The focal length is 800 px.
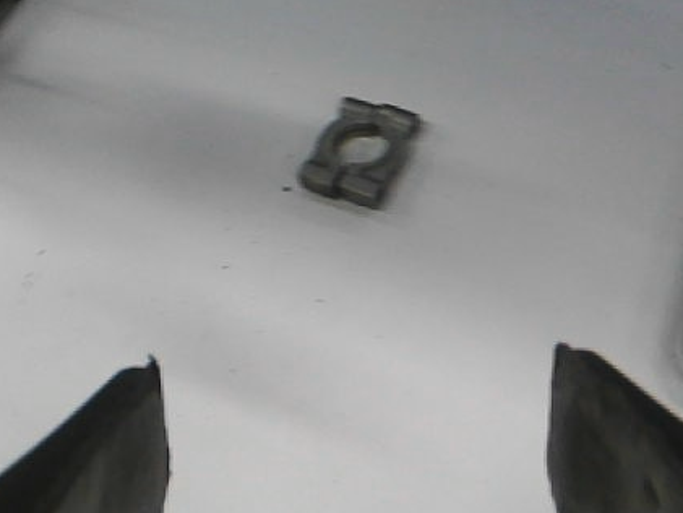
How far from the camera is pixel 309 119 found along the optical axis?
39.8cm

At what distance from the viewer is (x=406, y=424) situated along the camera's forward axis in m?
0.319

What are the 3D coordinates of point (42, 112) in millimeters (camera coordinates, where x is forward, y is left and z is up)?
(429, 161, 78)

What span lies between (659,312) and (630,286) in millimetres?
15

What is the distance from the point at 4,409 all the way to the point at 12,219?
98 mm

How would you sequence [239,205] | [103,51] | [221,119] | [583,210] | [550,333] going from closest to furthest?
[550,333] → [583,210] → [239,205] → [221,119] → [103,51]

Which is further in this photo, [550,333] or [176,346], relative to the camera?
[176,346]

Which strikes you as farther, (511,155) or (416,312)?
(511,155)

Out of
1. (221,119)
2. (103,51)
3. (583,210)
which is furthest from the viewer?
(103,51)

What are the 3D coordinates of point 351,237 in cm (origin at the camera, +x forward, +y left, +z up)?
(36.2, -0.4, 0.9)

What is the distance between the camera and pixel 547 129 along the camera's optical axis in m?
0.371

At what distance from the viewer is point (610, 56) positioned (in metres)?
0.384

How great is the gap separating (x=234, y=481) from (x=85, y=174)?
17.8cm

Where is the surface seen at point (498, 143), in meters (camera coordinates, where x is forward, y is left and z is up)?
(0.372, -0.074, 0.053)

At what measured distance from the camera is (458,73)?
39.4cm

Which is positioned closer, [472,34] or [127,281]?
[127,281]

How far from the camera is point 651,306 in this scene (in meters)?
0.325

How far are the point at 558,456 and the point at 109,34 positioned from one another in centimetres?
40.3

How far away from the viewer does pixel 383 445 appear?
317mm

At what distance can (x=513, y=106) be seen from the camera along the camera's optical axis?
38.0 cm

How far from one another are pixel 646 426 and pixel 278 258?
280 millimetres

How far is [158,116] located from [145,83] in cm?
2.6

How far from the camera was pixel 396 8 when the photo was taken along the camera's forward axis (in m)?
0.421
